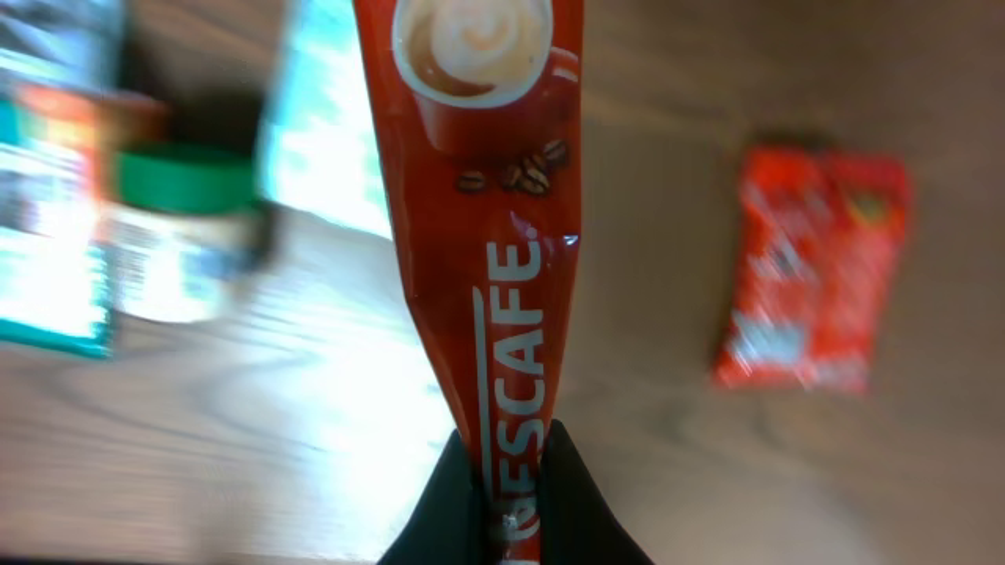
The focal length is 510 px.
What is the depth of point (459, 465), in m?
0.077
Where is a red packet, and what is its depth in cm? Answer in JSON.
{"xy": [825, 203], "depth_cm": 30.4}
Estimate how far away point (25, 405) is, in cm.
33.8
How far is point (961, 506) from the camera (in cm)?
43.8
